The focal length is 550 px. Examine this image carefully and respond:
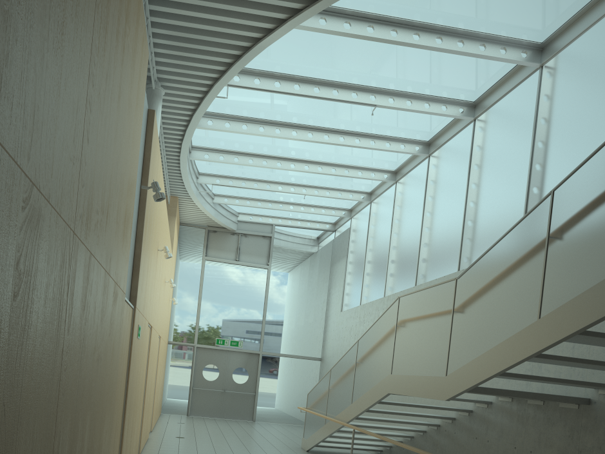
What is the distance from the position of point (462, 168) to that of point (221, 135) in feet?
15.1

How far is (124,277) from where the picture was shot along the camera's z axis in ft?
15.1

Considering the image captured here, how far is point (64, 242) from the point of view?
2.45m

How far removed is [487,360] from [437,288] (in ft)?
4.78

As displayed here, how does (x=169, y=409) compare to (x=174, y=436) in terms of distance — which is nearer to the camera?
(x=174, y=436)

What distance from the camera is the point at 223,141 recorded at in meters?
11.8

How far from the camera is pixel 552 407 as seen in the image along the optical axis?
595 centimetres

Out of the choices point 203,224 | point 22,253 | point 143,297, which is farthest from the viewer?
point 203,224

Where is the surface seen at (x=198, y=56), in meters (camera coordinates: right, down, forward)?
(-1.29, -2.00, 7.64)

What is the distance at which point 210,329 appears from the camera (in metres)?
16.3

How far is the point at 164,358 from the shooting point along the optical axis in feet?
47.4

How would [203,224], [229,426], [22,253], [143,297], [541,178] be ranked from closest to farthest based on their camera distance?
[22,253] < [143,297] < [541,178] < [229,426] < [203,224]

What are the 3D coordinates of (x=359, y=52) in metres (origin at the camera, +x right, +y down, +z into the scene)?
(0.77, -2.25, 8.41)

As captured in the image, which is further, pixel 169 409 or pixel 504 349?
pixel 169 409

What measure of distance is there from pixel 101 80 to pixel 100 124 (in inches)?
8.1

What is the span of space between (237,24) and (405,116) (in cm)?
408

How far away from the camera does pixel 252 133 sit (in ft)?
35.0

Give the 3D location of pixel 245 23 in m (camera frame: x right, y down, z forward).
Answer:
(-0.62, -2.14, 6.93)

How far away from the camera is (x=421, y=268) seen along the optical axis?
34.7 feet

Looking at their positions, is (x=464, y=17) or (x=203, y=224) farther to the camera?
(x=203, y=224)

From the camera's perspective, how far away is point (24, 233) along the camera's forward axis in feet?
6.21

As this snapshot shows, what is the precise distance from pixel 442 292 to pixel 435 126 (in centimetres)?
537

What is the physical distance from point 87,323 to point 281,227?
47.5 feet
